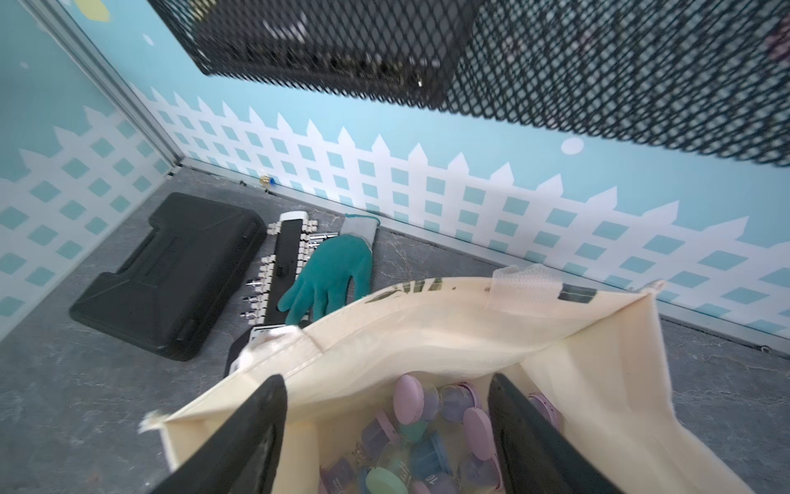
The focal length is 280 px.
Is the canvas bag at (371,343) at a distance of less than 2 in from the tips of the gripper fingers? Yes or no? -> No
